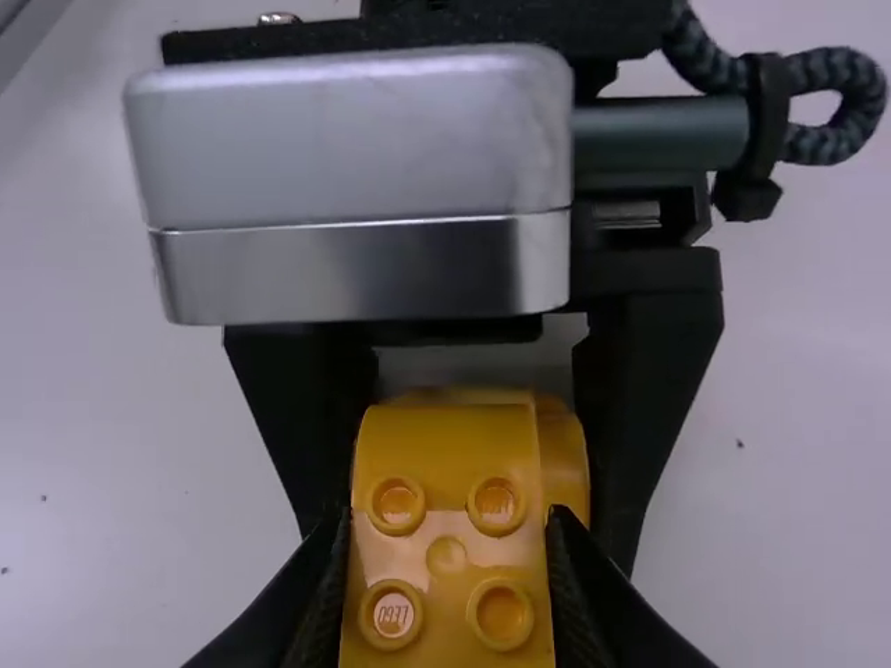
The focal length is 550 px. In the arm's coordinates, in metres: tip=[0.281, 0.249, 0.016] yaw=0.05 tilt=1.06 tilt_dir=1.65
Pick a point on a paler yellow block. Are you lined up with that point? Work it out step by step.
Paler yellow block: pixel (462, 469)
Where the gripper would land if lowered vertically: (463, 597)
Gap right in the image ≈ 0.002 m
Gap up in the image ≈ 0.009 m
Image right, in the arm's axes = (cos(yaw), sin(yaw)) = (cos(0.05), sin(0.05)) = (0.999, 0.050)
Image up, in the arm's axes = (-sin(yaw), cos(yaw)) = (-0.050, 0.999)
Move = gap right × image right + gap up × image up = 0.002 × (0.999, 0.050) + 0.009 × (-0.050, 0.999) = (0.002, 0.009) m
New position = tip + move = (0.281, 0.249) + (0.002, 0.009) = (0.283, 0.258) m
Distance to move = √(0.002² + 0.009²) = 0.009 m
Lined up (within 0.02 m)? 0.009 < 0.02, so yes
